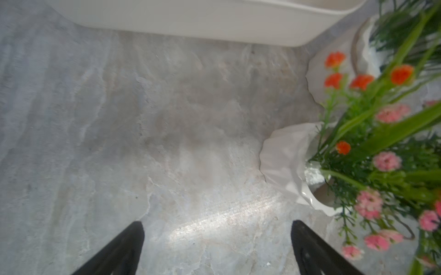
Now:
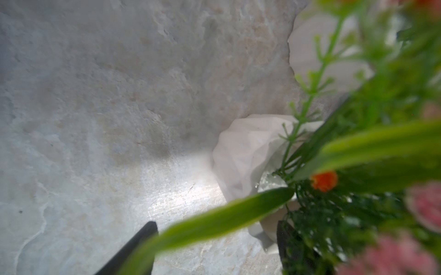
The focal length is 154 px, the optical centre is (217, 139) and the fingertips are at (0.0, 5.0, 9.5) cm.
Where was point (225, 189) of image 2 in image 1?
[277, 174]
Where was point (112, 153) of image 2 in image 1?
[193, 156]
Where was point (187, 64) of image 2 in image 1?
[240, 97]
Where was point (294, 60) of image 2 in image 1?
[311, 88]
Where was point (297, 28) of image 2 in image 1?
[311, 68]
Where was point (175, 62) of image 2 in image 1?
[233, 96]
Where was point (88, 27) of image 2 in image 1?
[184, 80]
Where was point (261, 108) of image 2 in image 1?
[291, 122]
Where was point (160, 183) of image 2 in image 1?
[223, 178]
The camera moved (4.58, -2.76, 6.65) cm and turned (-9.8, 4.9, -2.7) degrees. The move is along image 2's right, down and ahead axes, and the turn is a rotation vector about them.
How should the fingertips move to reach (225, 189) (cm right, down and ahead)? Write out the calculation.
In image 1: (277, 174)
Lens distortion: small
Without the rotation = (277, 174) rotated by (9.8, -4.9, 2.7) degrees = (260, 149)
Parallax in y = 149 − 189 = -40 px
Pixels from centre = 149 − 139 = 10 px
Depth = (focal length × move down − pixels from centre × move ahead) / parallax = (154 × (-2.76) − 10 × 6.65) / (-40) = (-425.04 − 66.5) / (-40) = -491.54 / (-40) = 12.3 cm
Right of the camera ≈ 0.6 cm
Down from the camera ≈ 3.7 cm
From the fingertips = (right, down, depth) − fingertips = (0.6, 3.7, 12.3) − (0.0, 5.0, 9.5) = (0.6, -1.3, 2.8) cm
Between the fingers? no
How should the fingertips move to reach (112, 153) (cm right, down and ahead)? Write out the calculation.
In image 1: (193, 156)
Lens distortion: small
Without the rotation = (193, 156) rotated by (9.8, -4.9, 2.7) degrees = (179, 128)
Parallax in x = 179 − 112 = 67 px
Pixels from centre = 179 − 217 = -38 px
Depth = (focal length × move right − pixels from centre × move ahead) / parallax = (154 × 4.58 − (-38) × 6.65) / 67 = (705.32 − (-252.7)) / 67 = 958.02 / 67 = 14.3 cm
Right of the camera = (x − centre x) × depth / focal length = (112 − 217) × 14.3 / 154 = -9.8 cm
Down from the camera = (y − centre y) × depth / focal length = (153 − 139) × 14.3 / 154 = 1.3 cm
From the fingertips = (right, down, depth) − fingertips = (-9.8, 1.3, 14.3) − (0.0, 5.0, 9.5) = (-9.8, -3.7, 4.8) cm
Between the fingers? no
